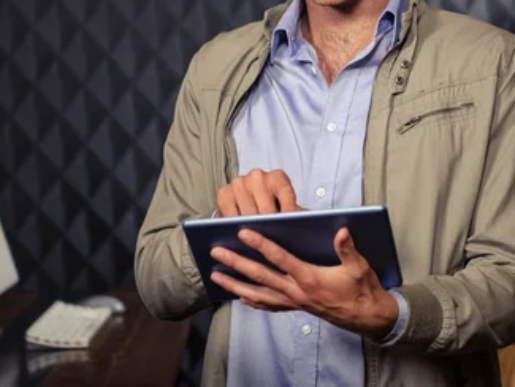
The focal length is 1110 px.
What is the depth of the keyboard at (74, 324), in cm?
239.3
